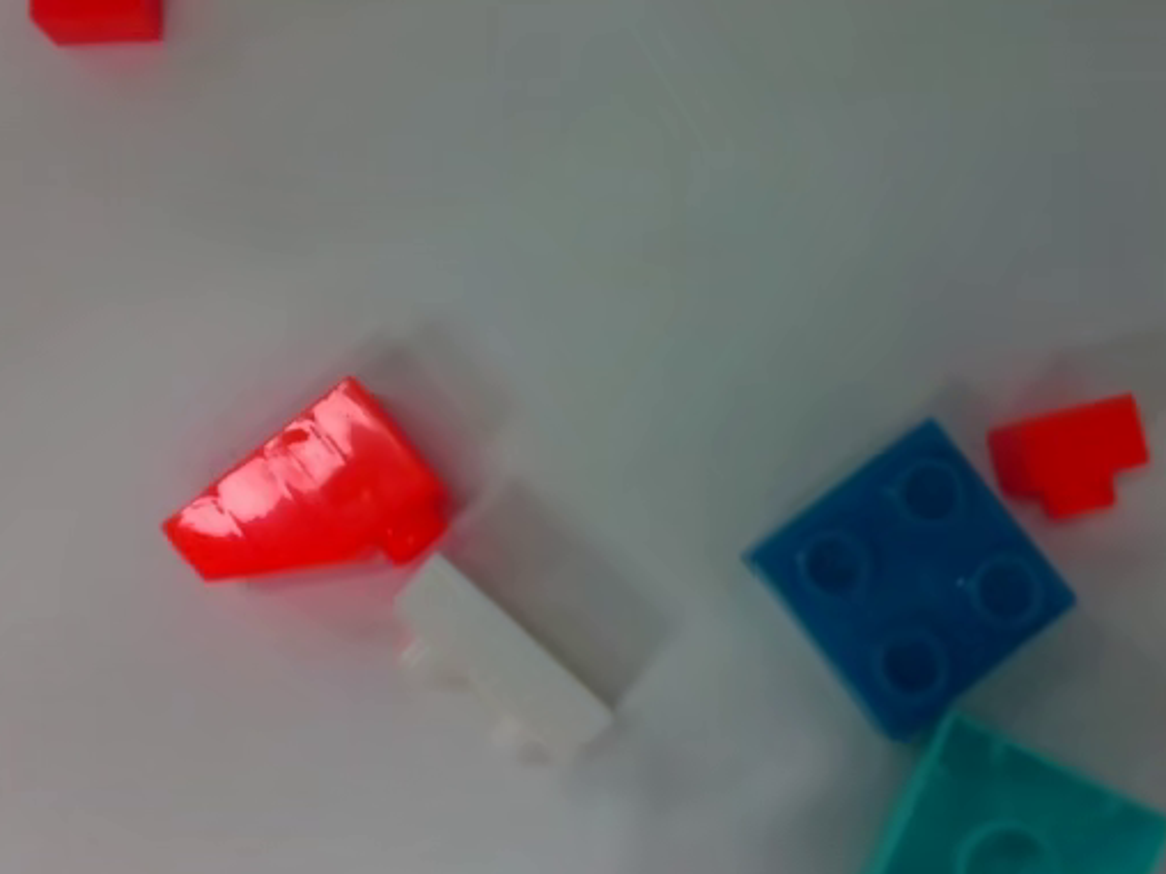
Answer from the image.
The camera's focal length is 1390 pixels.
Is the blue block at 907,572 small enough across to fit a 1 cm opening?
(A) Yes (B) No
(B) No
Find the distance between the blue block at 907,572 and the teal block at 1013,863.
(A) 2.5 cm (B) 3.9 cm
(B) 3.9 cm
